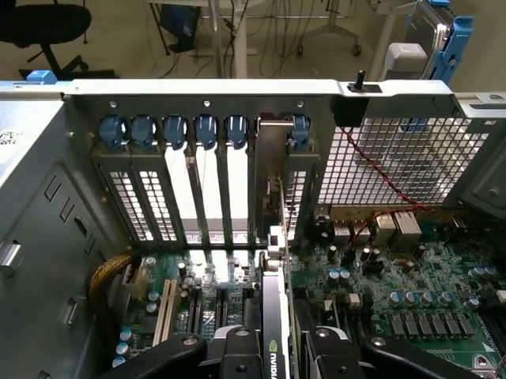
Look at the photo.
For moving the blue slot clips at (174, 130) to the motherboard at (411, 292), state the direction in the image: up or down.
Answer:
down
The motherboard at (411, 292) is where the blue slot clips at (174, 130) has to end up. Which way does it move, left or right?
Answer:
right
